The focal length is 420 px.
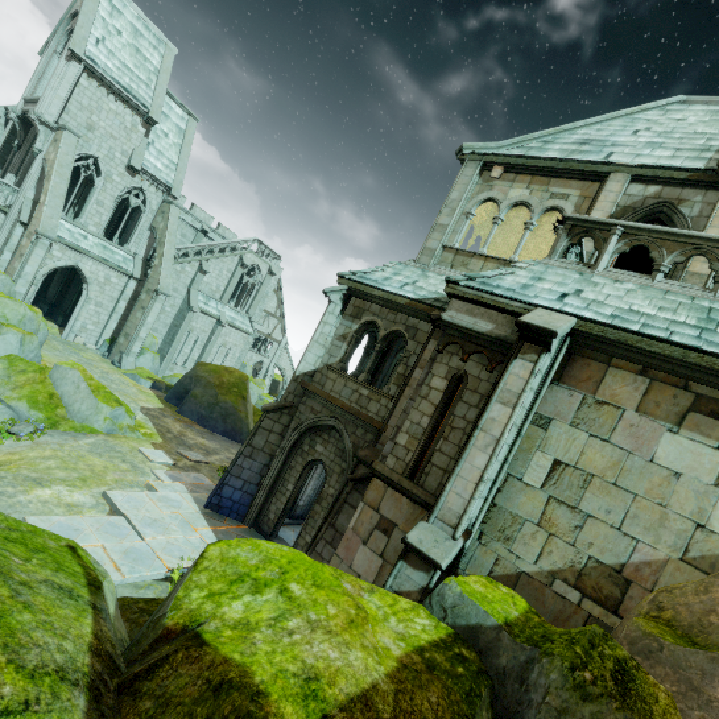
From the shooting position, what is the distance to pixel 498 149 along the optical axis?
47.0 feet

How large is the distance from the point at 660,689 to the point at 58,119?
33.8 meters

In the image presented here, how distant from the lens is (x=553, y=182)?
1258 cm

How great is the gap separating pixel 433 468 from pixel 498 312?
11.2 ft

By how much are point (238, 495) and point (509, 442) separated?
9055 millimetres

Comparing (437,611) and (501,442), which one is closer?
(437,611)

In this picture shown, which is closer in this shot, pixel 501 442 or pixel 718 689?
pixel 718 689

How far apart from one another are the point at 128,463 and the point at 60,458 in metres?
2.04

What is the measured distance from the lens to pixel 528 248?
17253 mm

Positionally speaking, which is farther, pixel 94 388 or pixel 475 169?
pixel 94 388

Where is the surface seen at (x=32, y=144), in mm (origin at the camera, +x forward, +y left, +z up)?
(27409, 20583, 13440)

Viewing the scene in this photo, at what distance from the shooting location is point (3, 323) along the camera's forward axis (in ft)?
58.6

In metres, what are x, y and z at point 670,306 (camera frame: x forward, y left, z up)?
(7.60, -5.56, 0.92)

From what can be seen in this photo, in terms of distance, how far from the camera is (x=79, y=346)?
93.3 ft

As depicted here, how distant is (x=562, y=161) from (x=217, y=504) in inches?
571

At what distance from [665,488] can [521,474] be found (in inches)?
83.9

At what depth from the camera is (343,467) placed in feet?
40.2

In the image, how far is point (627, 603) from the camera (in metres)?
6.27

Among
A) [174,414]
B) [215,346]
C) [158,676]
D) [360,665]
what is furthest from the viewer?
[215,346]

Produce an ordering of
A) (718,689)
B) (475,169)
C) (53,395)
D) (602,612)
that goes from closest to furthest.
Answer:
(718,689) < (602,612) < (475,169) < (53,395)

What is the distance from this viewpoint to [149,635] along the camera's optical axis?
2.66 metres

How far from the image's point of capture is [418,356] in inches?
454

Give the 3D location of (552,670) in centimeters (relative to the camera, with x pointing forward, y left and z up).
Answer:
(318, -151, -245)
